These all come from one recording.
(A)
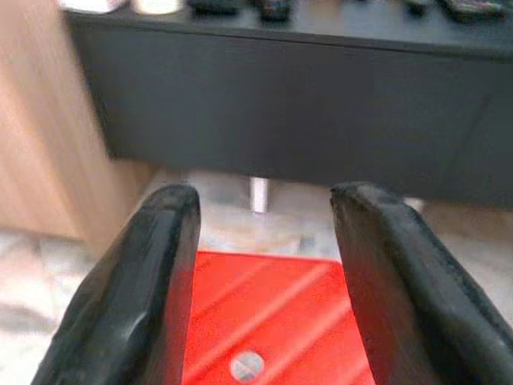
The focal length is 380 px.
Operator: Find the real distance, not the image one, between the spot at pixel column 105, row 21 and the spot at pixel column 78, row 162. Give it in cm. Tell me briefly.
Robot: It comes to 29.7 cm.
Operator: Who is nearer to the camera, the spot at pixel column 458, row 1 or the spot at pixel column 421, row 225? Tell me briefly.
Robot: The spot at pixel column 421, row 225 is closest.
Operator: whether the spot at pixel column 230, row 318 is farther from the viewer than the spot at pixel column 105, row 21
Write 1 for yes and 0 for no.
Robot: 0
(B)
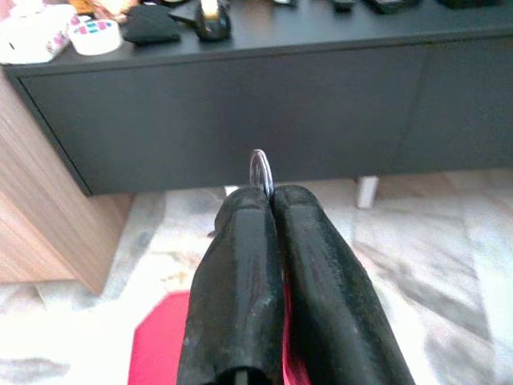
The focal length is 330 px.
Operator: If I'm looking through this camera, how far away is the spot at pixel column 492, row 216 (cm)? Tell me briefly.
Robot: 92.7 cm.
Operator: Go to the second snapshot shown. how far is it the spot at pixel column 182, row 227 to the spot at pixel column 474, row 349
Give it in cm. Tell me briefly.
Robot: About 80.1 cm apart.
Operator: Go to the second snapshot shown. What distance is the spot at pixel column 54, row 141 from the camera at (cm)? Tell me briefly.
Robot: I'd say 68.9 cm.
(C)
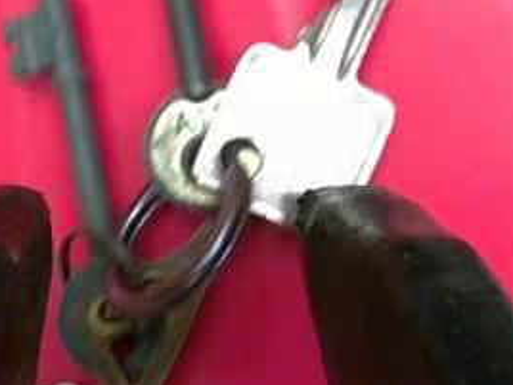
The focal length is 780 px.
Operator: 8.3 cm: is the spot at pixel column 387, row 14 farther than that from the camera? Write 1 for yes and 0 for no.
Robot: 1
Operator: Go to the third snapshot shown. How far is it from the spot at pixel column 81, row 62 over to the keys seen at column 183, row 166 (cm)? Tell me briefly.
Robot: About 2.9 cm, straight-line.
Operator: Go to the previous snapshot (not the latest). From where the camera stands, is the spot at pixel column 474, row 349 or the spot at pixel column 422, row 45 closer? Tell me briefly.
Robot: the spot at pixel column 422, row 45
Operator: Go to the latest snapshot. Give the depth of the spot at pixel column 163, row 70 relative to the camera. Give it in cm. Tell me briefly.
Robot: I'd say 12.6 cm.
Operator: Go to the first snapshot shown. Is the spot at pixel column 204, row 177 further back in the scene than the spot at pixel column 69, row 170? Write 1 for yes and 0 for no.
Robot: 1
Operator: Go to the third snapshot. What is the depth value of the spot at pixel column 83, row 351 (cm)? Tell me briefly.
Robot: Roughly 11.6 cm from the viewpoint.
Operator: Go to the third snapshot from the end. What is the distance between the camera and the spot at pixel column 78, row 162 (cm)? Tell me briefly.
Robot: Roughly 79.8 cm.
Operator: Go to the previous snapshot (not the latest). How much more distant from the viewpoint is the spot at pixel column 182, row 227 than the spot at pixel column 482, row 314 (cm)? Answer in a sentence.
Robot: The spot at pixel column 182, row 227 sits 24.8 cm further back.
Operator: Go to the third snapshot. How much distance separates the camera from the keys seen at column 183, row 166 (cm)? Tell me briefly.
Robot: Looks like 11.5 cm.
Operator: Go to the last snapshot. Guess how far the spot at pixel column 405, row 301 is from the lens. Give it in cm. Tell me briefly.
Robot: About 7.2 cm.
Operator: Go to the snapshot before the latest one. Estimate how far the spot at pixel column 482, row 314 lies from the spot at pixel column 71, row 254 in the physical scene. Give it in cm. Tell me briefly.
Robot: Best guess: 97.2 cm.
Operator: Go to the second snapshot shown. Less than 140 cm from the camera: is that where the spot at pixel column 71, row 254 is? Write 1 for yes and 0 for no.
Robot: 1
